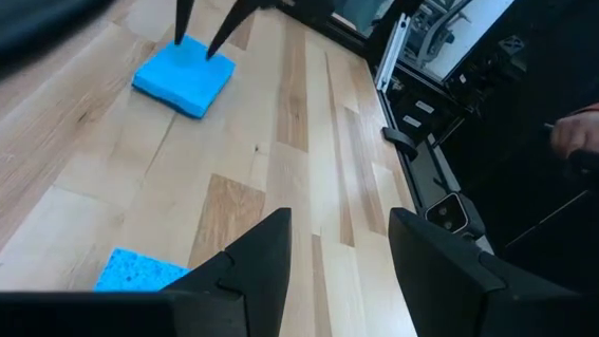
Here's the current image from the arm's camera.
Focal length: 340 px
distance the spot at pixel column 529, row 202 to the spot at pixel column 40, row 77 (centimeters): 245.8
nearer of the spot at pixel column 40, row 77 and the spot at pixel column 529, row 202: spot at pixel column 40, row 77
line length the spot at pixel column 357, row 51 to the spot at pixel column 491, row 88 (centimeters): 30.7
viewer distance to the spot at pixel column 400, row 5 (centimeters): 61.8
